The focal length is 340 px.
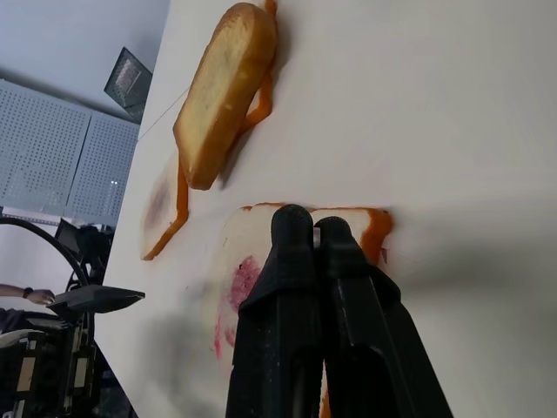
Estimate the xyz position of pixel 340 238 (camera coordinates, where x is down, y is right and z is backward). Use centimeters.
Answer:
(0.7, 1.6, -8.5)

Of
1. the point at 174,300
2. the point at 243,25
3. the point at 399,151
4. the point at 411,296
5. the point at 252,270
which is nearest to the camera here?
the point at 411,296

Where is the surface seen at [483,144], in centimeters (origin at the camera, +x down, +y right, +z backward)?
(-2.3, 7.2, -11.7)

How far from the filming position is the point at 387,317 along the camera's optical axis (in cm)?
6.5

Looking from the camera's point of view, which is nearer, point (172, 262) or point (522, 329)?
point (522, 329)

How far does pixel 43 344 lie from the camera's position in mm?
217

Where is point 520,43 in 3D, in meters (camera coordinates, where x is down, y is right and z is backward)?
(-0.056, 0.083, -0.114)

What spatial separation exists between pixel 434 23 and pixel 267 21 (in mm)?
133

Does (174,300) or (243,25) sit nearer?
(243,25)

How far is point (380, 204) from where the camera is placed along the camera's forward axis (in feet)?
0.477

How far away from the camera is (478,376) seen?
101 mm

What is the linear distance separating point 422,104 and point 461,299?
0.260 feet

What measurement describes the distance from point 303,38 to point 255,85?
0.150 ft

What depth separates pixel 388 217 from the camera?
138 mm

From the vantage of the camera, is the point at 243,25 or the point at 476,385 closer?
the point at 476,385

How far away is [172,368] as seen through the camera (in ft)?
0.936

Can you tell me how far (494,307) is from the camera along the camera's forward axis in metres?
0.102

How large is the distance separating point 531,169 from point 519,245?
2.3 cm

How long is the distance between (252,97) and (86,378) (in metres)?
0.226

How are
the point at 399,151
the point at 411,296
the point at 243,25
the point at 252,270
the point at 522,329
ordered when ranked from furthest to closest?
the point at 243,25
the point at 252,270
the point at 399,151
the point at 411,296
the point at 522,329

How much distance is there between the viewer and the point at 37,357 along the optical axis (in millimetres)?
208

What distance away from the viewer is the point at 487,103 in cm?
11.9
